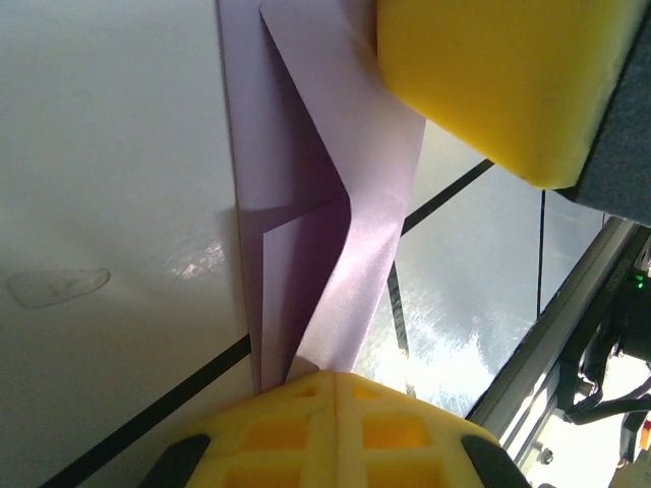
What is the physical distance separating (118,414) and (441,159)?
94 mm

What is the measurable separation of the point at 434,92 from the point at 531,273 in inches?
5.49

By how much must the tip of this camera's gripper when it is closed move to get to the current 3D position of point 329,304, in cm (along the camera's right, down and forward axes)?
(0.0, -2.2, -0.6)

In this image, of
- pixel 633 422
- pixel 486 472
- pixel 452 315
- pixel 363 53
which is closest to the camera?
pixel 486 472

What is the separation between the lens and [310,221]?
3.14 inches

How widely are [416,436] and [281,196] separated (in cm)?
4.9

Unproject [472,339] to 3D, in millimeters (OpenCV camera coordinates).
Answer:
(55, 34, 149)

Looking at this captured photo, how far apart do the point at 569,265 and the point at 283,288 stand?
0.20 m

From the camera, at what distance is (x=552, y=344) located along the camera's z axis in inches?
9.29

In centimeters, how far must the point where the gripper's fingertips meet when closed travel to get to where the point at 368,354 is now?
1.6

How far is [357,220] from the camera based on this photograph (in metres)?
0.09

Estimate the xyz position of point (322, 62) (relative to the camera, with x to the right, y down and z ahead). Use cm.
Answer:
(0.0, -3.3, 7.2)

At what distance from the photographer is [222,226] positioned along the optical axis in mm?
68

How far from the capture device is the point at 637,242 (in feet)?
1.07

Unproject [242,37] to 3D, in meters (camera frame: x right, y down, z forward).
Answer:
(-0.013, -0.033, 0.062)

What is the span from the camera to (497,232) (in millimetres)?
144

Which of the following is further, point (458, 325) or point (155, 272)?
point (458, 325)

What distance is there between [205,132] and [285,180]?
0.056ft

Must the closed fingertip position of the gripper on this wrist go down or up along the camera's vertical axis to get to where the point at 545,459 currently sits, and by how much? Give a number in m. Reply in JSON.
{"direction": "down", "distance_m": 0.102}

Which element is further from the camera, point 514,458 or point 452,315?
point 514,458

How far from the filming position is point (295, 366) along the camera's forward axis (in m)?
0.09

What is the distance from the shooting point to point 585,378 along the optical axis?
0.27 m

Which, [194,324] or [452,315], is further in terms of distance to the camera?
[452,315]

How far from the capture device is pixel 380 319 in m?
0.10

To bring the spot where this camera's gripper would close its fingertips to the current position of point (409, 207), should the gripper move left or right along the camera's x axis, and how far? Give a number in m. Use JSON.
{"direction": "right", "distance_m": 0.021}

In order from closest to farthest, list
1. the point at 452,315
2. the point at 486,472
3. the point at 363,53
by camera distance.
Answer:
the point at 486,472 → the point at 363,53 → the point at 452,315

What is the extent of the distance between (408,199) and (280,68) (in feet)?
0.14
